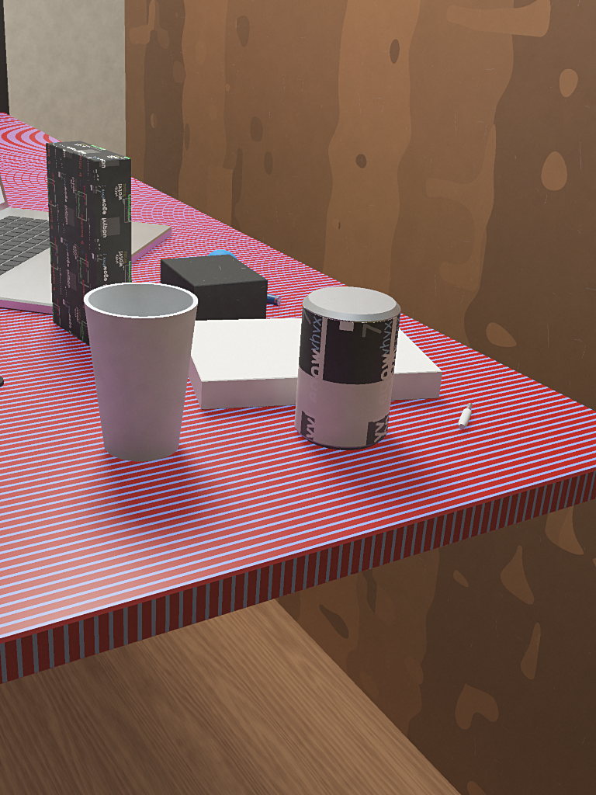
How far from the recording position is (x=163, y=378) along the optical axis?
2.219 ft

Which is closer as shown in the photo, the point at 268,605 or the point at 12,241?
the point at 12,241

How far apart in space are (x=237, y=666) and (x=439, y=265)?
90.5cm

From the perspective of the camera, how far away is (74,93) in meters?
4.042

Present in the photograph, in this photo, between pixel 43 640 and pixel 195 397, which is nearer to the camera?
pixel 43 640

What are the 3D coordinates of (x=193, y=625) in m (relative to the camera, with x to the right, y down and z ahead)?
(-0.215, 0.469, 1.993)

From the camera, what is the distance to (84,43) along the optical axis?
13.153 ft

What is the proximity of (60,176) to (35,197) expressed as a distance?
0.599 meters

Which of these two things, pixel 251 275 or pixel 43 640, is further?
pixel 251 275

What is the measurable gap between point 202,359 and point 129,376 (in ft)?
0.524

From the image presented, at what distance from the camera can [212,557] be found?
1.957 feet

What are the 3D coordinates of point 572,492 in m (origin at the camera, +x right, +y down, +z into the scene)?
(0.209, 0.072, 0.736)

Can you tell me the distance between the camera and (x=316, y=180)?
169.1cm

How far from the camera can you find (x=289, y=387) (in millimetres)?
804

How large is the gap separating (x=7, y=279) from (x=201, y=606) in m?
0.581

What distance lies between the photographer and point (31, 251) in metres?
1.136

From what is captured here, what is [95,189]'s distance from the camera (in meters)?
0.833
